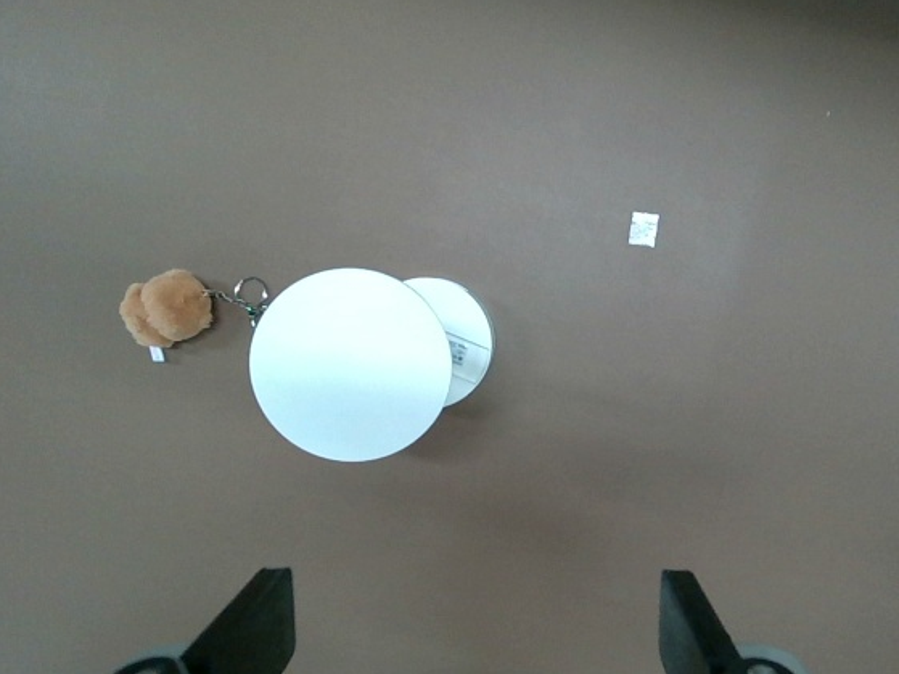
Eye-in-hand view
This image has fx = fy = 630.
<question>fingertips to the white round stand at pixel 465,320, full move in tool frame pls
Use centimetres. Round it. Tell me briefly.</question>
<answer>4 cm left, 5 cm up and 39 cm forward from the fingertips.</answer>
